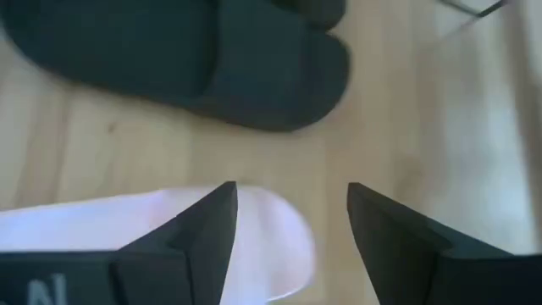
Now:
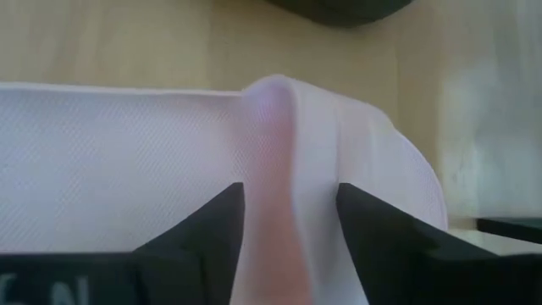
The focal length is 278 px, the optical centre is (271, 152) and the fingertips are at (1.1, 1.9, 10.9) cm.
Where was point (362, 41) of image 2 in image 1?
[297, 141]
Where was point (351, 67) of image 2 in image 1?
[289, 159]
